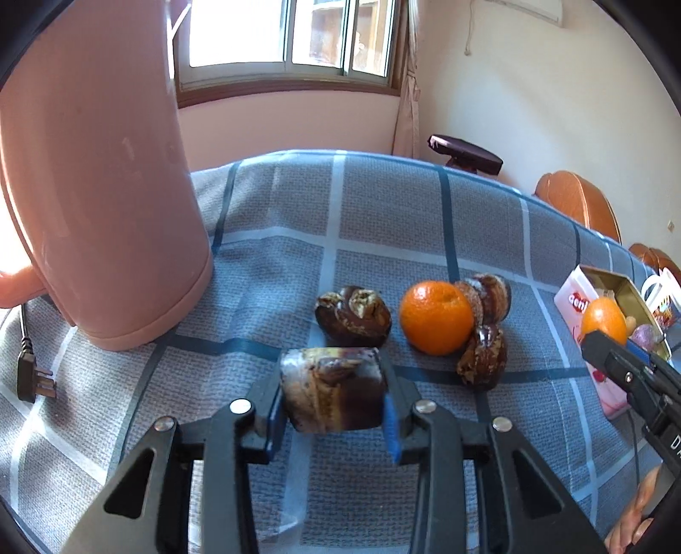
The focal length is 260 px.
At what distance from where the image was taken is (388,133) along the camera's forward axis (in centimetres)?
183.5

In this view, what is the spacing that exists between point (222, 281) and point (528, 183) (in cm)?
257.2

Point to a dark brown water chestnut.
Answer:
(334, 394)

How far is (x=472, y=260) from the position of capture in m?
0.210

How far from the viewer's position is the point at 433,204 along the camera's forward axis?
0.220 meters

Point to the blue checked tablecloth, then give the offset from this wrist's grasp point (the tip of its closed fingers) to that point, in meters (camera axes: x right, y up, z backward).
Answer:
[383,222], offset (0.043, 0.093, -0.081)

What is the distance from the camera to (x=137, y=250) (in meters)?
0.116

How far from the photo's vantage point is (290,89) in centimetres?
91.2

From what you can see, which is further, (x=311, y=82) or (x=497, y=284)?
(x=311, y=82)

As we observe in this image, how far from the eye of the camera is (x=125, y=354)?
13.1cm

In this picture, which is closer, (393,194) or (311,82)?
(393,194)

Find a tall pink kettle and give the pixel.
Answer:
(98, 192)

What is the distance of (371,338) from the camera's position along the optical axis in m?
0.136

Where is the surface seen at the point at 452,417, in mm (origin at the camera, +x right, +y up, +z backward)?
(38, -40, -70)

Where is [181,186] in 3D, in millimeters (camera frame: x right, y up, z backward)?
(-98, 68, -140)

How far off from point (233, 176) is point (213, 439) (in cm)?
23.4

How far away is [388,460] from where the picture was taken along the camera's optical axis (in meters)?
0.107

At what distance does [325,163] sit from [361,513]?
0.257m

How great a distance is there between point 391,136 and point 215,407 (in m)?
2.340

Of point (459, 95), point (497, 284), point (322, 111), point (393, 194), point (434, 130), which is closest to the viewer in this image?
point (497, 284)
